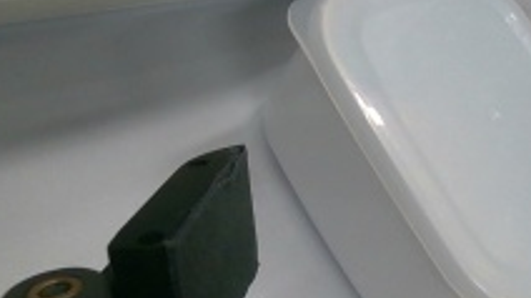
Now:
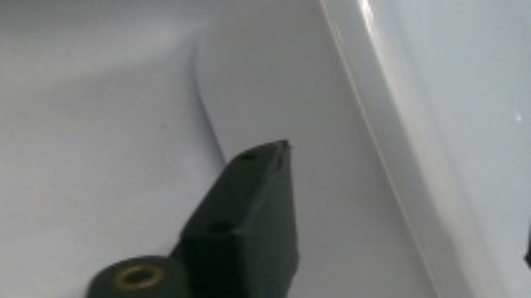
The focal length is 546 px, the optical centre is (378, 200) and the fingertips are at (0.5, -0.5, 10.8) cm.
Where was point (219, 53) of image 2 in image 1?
[276, 113]
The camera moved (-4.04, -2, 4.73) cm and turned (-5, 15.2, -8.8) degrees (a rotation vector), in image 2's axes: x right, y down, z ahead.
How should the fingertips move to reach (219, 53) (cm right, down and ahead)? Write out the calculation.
In image 1: (276, 113)
Lens distortion: small
Without the rotation = (276, 113) rotated by (5, -15.2, 8.8) degrees = (132, 25)
Parallax in x = 132 − 219 = -87 px
Pixels from centre = 132 − 378 = -246 px
Depth = (focal length × move right − pixels from centre × move ahead) / parallax = (546 × (-4.04) − (-246) × 4.73) / (-87) = (-2205.84 − (-1163.58)) / (-87) = -1042.26 / (-87) = 12.0 cm
Right of the camera = (x − centre x) × depth / focal length = (219 − 378) × 12.0 / 546 = -3.5 cm
Down from the camera = (y − centre y) × depth / focal length = (53 − 200) × 12.0 / 546 = -3.2 cm
From the fingertips = (right, down, depth) − fingertips = (-3.5, -3.2, 12.0) − (0.5, -0.5, 10.8) = (-4.0, -2.7, 1.2) cm
Would the fingertips close on that exact spot? no
